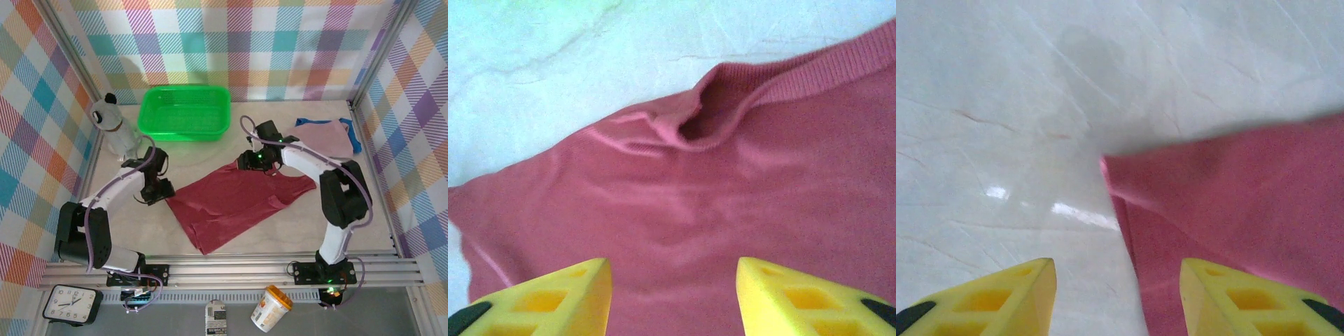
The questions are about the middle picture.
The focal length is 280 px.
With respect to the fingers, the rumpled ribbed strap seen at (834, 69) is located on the right.
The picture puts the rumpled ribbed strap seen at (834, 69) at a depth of 12.9 cm.
